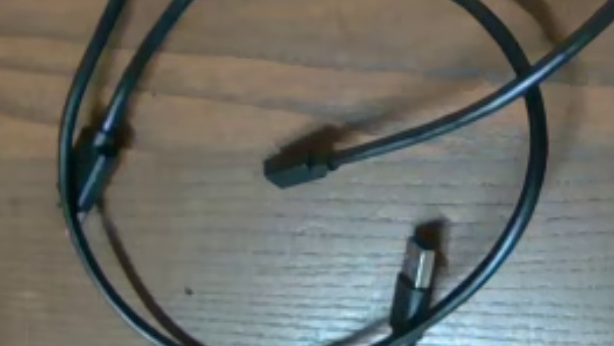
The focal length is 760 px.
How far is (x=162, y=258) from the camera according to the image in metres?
0.270

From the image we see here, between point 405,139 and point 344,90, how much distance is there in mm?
25

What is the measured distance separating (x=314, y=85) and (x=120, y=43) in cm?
7.0

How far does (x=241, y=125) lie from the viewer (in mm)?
251

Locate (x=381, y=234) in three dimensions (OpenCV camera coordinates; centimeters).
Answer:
(2.4, 2.0, 24.0)

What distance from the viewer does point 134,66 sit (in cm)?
25.9

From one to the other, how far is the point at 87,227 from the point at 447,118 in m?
0.138

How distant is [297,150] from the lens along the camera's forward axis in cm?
24.6

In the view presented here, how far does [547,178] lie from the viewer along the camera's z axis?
219 millimetres

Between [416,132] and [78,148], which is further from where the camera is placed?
[78,148]

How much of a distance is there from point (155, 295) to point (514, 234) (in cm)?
13.2

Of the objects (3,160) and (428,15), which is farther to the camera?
(3,160)

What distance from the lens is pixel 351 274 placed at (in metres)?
0.246

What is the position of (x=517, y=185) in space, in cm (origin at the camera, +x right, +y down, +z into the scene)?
(6.3, 0.4, 22.3)

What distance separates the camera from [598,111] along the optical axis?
8.31 inches

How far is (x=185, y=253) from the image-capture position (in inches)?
10.51

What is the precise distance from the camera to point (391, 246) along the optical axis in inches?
9.43

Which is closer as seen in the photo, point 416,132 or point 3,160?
point 416,132

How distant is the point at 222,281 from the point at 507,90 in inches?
4.60

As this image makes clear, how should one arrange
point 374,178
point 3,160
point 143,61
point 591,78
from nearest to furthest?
point 591,78 → point 374,178 → point 143,61 → point 3,160

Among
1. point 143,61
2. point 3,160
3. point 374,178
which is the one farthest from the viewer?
point 3,160

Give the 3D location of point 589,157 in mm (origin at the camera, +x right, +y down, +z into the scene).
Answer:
(82, -4, 214)

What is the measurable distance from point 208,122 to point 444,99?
79 mm
